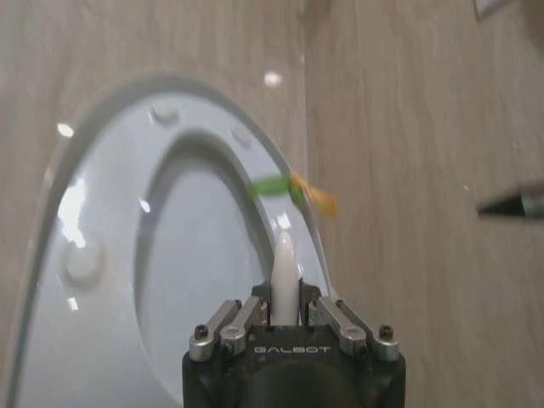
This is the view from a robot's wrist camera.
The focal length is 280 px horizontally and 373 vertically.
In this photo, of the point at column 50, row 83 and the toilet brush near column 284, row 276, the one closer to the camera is the toilet brush near column 284, row 276.
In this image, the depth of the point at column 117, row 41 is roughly 0.69 metres.
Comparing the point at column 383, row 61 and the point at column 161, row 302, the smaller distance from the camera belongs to the point at column 161, row 302.
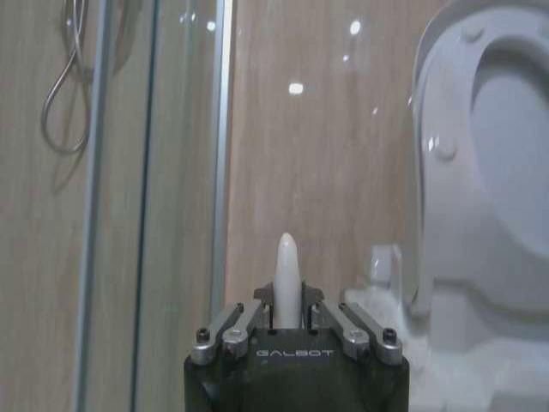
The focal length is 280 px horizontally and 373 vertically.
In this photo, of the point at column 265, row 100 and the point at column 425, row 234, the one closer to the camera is the point at column 425, row 234.
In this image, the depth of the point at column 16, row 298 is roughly 0.82 metres.
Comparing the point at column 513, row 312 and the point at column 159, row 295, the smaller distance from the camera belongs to the point at column 513, row 312.
